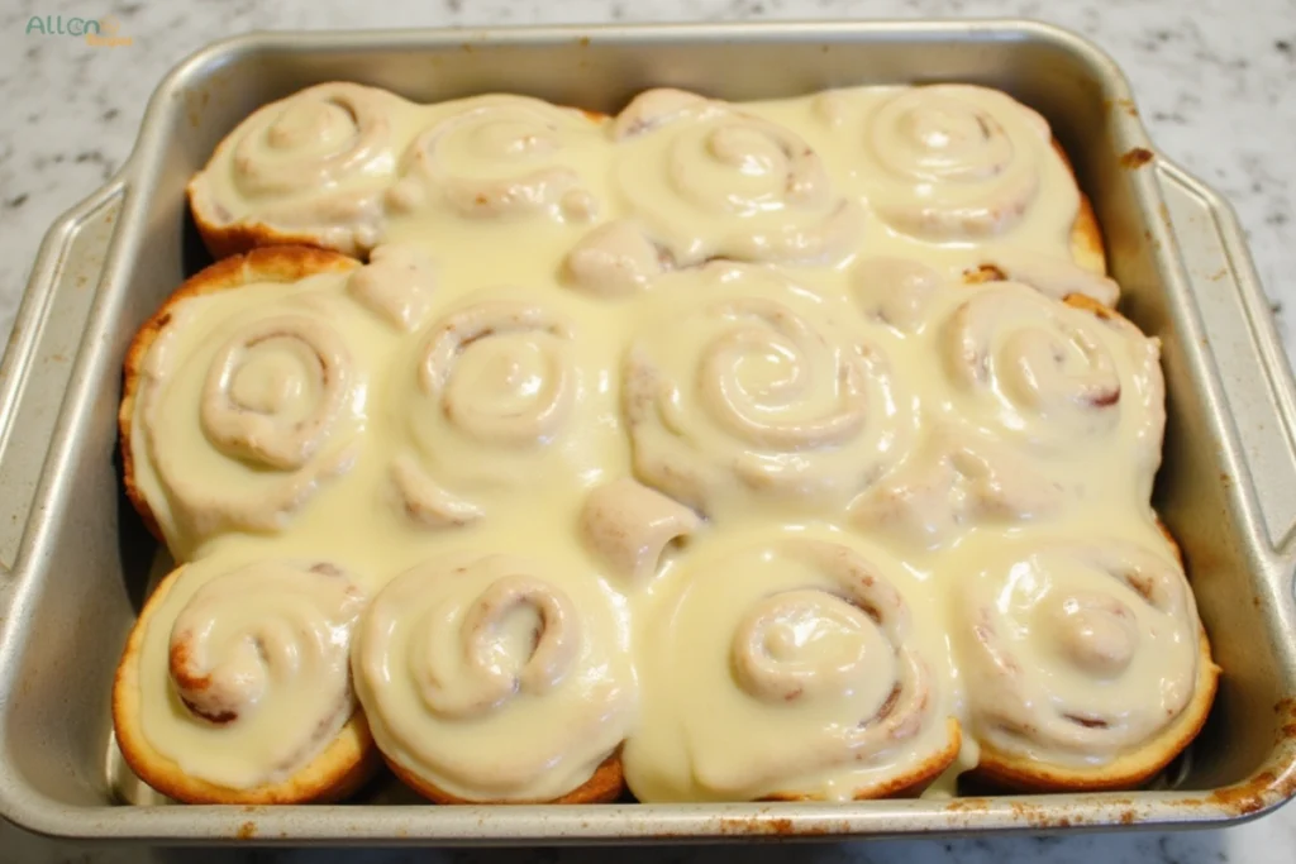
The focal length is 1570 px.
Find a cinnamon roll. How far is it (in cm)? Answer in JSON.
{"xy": [791, 679], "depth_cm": 42.1}
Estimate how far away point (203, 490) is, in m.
0.465
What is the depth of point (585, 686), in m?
0.430
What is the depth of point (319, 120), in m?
0.534
